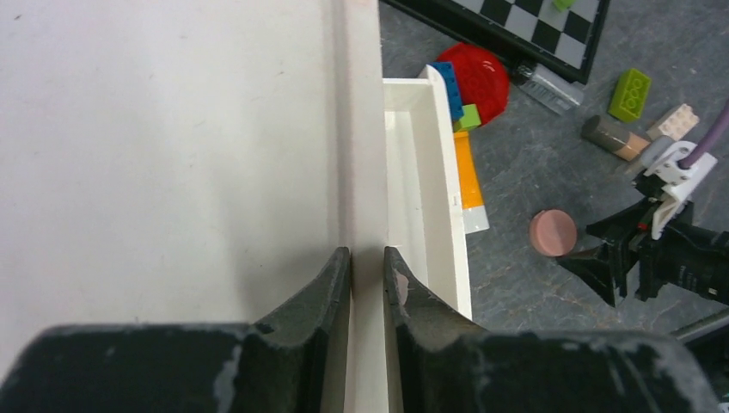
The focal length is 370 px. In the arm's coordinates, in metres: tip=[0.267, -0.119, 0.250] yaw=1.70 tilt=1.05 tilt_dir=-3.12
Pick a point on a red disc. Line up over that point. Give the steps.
Red disc: at (481, 77)
Going straight down, the gripper lands at: (364, 254)
Offset right in the image ~ 0.182 m
Offset up in the image ~ 0.216 m
Image right, in the arm's axes = (cos(yaw), sin(yaw)) = (cos(1.70), sin(1.70)) = (-0.129, 0.992)
Image up, in the arm's axes = (-sin(yaw), cos(yaw)) = (-0.992, -0.129)
Move = offset right * image right + offset up * image up = 0.182 * (-0.129, 0.992) + 0.216 * (-0.992, -0.129) = (-0.238, 0.153) m
Goal = tip + move = (0.267, -0.119) + (-0.238, 0.153) = (0.029, 0.034) m
Distance to move = sqrt((-0.238)**2 + 0.153**2) = 0.283 m
Lined up before moving (within 0.02 m)? 0.283 >= 0.02, so no
